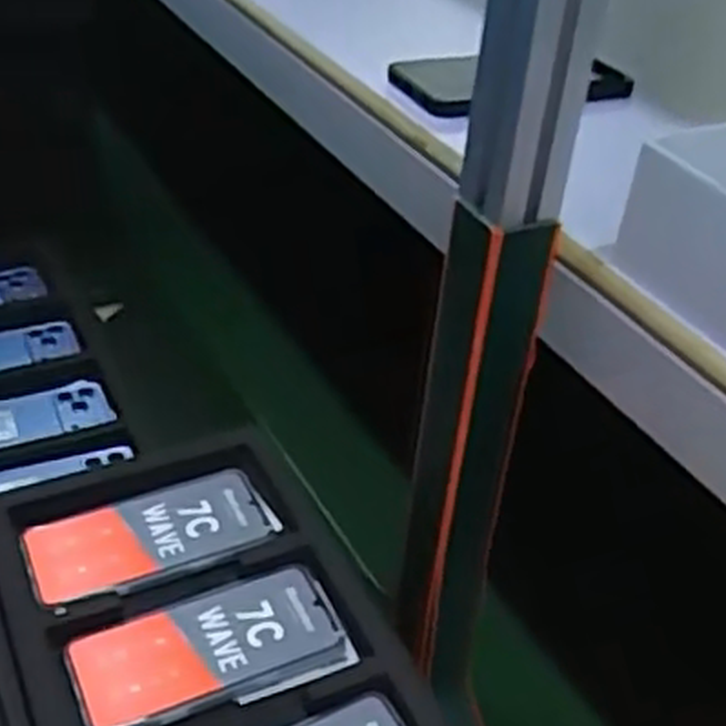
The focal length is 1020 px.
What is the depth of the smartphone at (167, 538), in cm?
71.8
